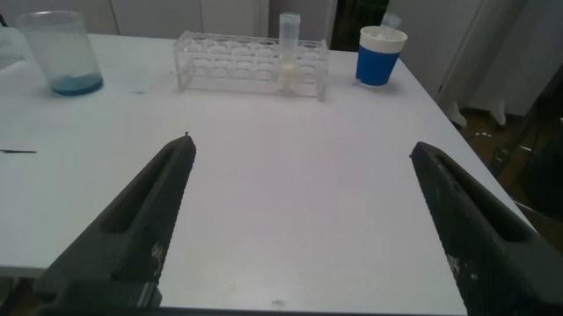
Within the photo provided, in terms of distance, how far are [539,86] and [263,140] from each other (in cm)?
209.0

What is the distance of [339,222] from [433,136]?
22.7 cm

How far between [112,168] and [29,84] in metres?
0.28

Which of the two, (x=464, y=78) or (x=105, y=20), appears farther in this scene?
(x=464, y=78)

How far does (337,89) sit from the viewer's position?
506 mm

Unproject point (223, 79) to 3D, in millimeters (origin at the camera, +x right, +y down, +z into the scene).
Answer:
(-97, -140, 490)

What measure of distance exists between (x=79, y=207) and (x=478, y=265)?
0.32 meters

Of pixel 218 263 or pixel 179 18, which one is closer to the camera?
pixel 218 263

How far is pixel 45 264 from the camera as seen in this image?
230 mm

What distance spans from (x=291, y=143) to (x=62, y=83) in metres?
0.35

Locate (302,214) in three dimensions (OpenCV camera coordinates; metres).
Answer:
(0.023, 0.054, 0.287)

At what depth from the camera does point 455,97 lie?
1702mm

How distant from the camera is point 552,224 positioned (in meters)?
1.22

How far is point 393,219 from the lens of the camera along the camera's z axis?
28.9cm

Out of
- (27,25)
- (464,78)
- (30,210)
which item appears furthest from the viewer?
(464,78)

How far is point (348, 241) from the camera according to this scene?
26.5cm

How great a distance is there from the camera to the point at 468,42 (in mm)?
1391

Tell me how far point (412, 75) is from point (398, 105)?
142 mm

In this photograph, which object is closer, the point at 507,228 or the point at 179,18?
the point at 507,228

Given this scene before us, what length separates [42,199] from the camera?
0.924 feet

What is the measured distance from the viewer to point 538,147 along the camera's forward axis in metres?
1.35

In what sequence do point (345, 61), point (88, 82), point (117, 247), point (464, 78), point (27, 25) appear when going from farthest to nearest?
point (464, 78) > point (345, 61) > point (88, 82) > point (27, 25) > point (117, 247)

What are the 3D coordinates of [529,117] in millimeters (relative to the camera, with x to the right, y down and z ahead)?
(830, -146, 939)
